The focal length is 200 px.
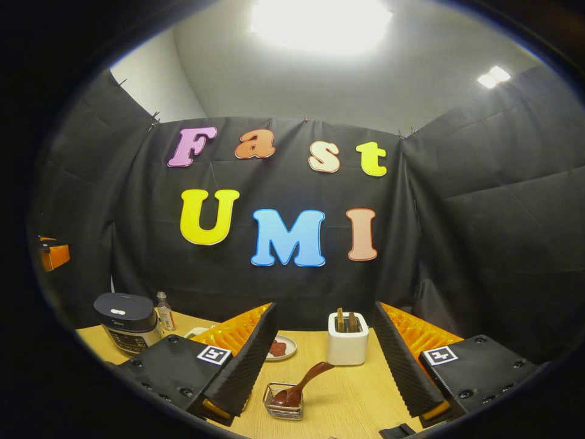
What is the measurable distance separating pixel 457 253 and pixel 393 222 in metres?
0.409

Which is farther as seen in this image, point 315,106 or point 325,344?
point 315,106

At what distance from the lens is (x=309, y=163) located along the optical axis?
1061 millimetres

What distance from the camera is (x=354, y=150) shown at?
109.5cm

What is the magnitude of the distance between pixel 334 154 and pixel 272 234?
0.633m

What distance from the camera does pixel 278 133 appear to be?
43.65 inches

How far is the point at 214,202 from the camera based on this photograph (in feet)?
3.251

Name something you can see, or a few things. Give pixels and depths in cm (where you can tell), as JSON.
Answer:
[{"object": "wire basket", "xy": [283, 406]}, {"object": "white chopstick holder", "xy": [348, 345], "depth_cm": 43.5}]

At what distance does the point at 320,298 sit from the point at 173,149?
1364mm

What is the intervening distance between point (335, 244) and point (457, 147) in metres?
0.882

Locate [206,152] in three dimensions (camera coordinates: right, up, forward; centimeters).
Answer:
(-54.1, 45.0, 103.9)

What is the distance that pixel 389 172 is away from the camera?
105.6 cm

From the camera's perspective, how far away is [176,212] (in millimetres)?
951

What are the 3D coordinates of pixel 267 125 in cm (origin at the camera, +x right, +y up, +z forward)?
(-18.7, 68.7, 112.5)

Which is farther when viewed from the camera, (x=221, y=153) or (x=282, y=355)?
(x=221, y=153)

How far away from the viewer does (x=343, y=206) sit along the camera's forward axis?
3.282ft

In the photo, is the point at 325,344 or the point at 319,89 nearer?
the point at 325,344

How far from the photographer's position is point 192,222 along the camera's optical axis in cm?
94.6
